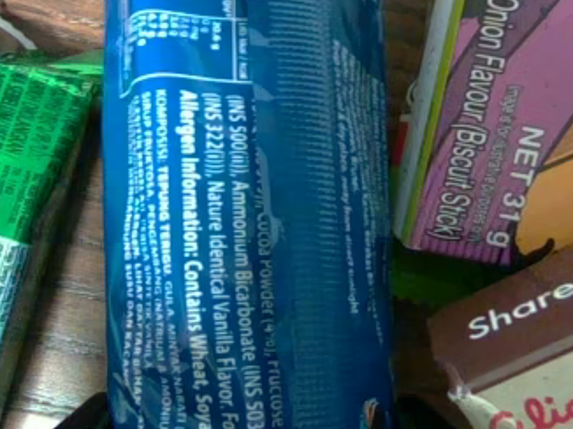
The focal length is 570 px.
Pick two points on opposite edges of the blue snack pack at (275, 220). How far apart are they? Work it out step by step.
Physical span ≈ 4.0 cm
Endpoints: (106, 224), (389, 218)
Span in the image = √((389 - 106)² + (224 - 218)²) = 283 px
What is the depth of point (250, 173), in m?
0.070
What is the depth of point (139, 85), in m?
0.072
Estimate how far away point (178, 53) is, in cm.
7.1
